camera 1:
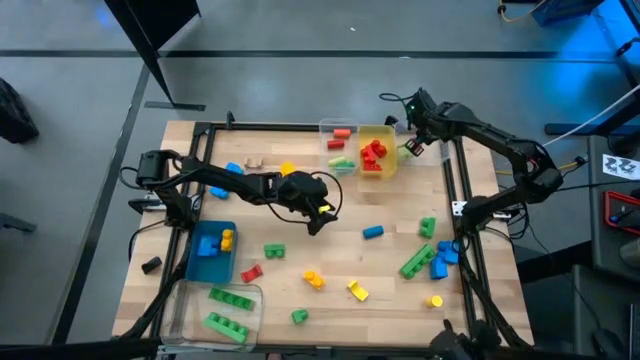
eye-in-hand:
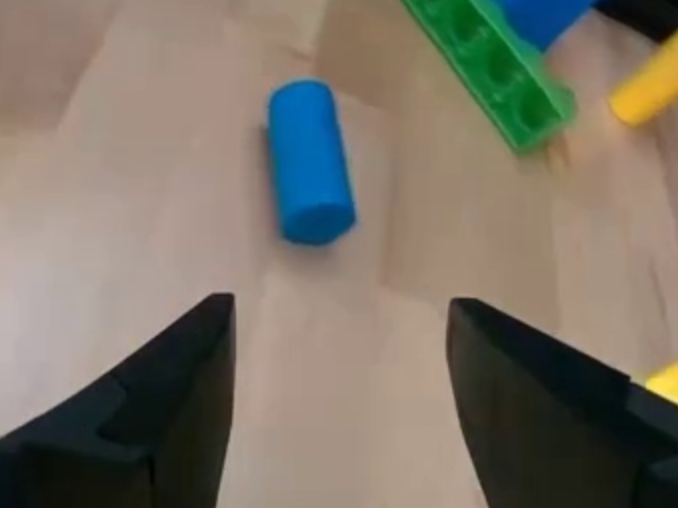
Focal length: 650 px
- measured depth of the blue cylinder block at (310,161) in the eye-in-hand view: 247 mm
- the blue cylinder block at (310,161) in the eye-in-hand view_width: 29 mm
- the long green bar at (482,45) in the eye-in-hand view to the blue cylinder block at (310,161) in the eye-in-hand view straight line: 156 mm
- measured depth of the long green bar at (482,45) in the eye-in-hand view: 346 mm
